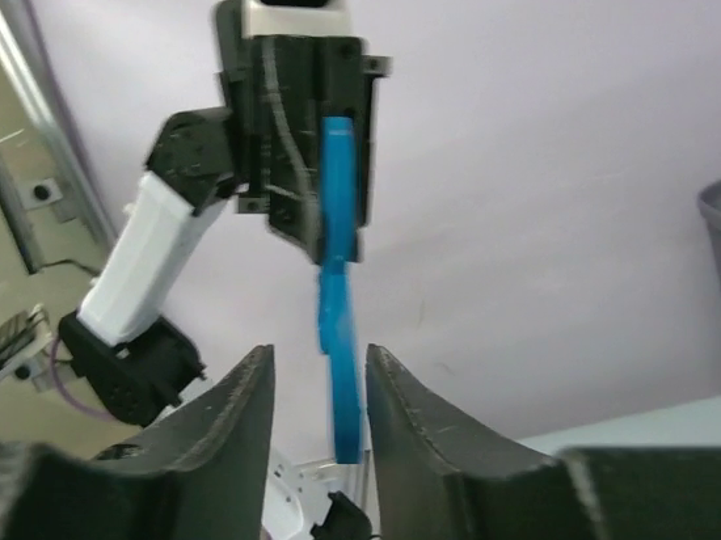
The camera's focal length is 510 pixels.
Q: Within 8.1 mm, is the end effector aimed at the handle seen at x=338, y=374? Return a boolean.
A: false
